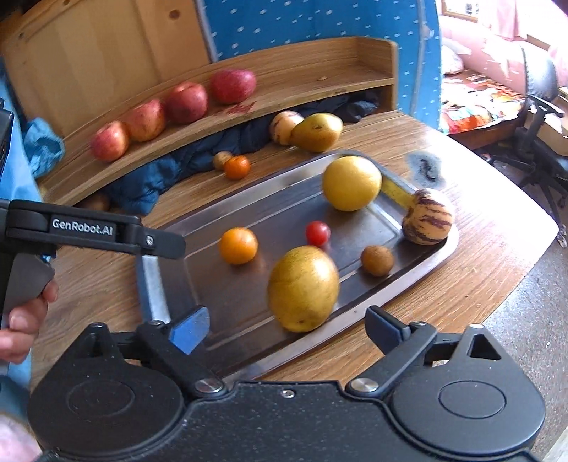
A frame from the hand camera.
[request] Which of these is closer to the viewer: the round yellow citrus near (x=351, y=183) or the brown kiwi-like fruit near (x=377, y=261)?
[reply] the brown kiwi-like fruit
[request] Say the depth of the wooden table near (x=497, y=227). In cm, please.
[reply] about 22.8 cm
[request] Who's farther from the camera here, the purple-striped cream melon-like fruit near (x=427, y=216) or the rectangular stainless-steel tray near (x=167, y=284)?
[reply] the rectangular stainless-steel tray
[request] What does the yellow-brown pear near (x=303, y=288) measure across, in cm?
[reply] about 5.8 cm
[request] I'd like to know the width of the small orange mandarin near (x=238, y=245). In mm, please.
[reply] about 37 mm
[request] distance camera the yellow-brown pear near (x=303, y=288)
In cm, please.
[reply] about 17.0 cm
